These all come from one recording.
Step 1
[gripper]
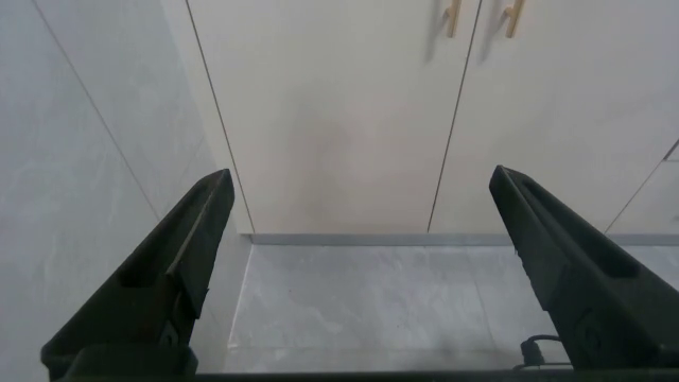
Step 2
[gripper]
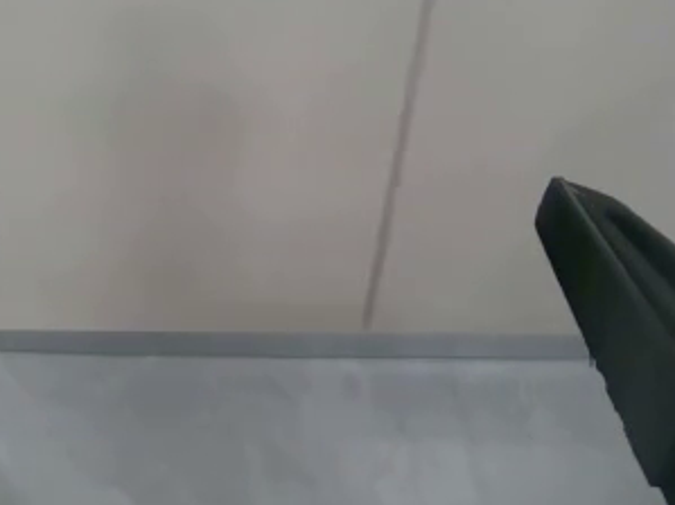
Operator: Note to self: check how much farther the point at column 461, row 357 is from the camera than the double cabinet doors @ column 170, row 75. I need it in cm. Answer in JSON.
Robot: {"estimate_cm": 36}
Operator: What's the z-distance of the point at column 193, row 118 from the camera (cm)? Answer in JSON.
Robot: {"estimate_cm": 60}
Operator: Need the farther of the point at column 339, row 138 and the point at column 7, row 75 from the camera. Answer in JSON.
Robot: {"estimate": "point at column 339, row 138"}
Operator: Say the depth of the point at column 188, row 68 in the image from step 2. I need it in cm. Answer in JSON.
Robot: {"estimate_cm": 57}
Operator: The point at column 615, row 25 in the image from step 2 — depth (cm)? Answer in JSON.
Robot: {"estimate_cm": 60}
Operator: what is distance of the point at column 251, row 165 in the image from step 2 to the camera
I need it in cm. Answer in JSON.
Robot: {"estimate_cm": 64}
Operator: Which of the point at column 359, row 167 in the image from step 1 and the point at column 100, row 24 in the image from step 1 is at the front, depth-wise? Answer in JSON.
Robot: {"estimate": "point at column 100, row 24 in the image from step 1"}
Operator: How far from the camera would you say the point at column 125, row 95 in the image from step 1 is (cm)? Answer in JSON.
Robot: {"estimate_cm": 40}
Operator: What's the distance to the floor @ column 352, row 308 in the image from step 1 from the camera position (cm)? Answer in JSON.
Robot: {"estimate_cm": 79}
